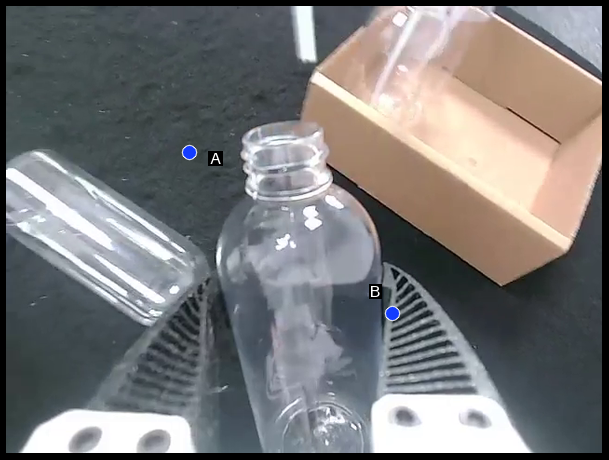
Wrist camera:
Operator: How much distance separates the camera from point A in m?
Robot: 0.24
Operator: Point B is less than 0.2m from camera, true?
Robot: Yes
